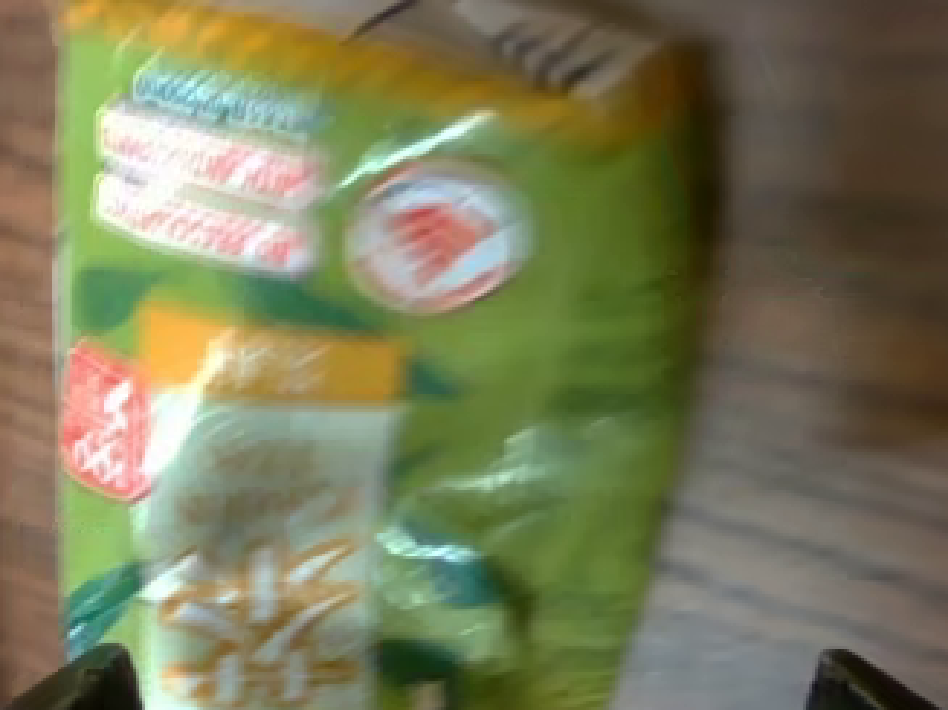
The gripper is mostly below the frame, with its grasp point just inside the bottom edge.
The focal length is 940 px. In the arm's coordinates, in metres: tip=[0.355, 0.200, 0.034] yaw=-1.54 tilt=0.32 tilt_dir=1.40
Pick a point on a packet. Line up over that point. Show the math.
Packet: at (375, 259)
Going straight down, the gripper lands at: (488, 652)
Gap right in the image ≈ -0.011 m
Gap up in the image ≈ 0.044 m
Image right, in the arm's axes = (cos(yaw), sin(yaw)) = (cos(-1.54), sin(-1.54)) = (0.031, -1.000)
Image up, in the arm's axes = (-sin(yaw), cos(yaw)) = (1.000, 0.031)
Move = gap right · image right + gap up · image up = -0.011 · (0.031, -1.000) + 0.044 · (1.000, 0.031) = (0.044, 0.012) m
New position = tip + move = (0.355, 0.200) + (0.044, 0.012) = (0.399, 0.212) m
Length of the move = √(0.044² + 0.012²) = 0.046 m
Lined up before the move (within 0.02 m)? 0.046 ≥ 0.02, so no
